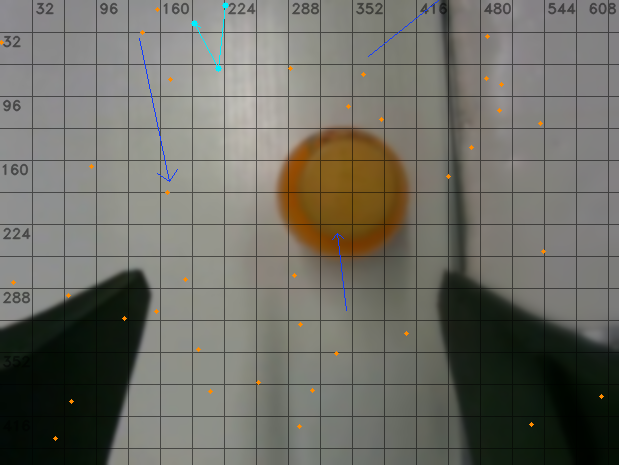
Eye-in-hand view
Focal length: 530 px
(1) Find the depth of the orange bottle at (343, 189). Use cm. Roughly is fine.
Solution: 20 centimeters.
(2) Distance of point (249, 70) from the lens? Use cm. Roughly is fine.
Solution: About 31 centimeters.
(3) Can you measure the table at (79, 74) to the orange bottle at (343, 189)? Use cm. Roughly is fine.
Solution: My estimate is 21 centimeters.
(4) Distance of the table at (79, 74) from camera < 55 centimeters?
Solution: Yes
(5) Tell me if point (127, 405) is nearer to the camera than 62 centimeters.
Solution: Yes
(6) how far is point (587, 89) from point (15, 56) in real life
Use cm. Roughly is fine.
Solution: I'd say 34 centimeters.
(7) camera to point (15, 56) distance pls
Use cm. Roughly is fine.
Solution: The camera is 32 centimeters from point (15, 56).
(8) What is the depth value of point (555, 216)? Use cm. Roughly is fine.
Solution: Point (555, 216) sits about 30 centimeters away.
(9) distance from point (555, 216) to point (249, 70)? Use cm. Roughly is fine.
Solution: I get 20 centimeters.
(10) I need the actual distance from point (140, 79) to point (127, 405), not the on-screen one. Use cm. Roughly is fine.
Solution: Around 20 centimeters, point to point.
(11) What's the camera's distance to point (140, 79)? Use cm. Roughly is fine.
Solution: Around 31 centimeters.
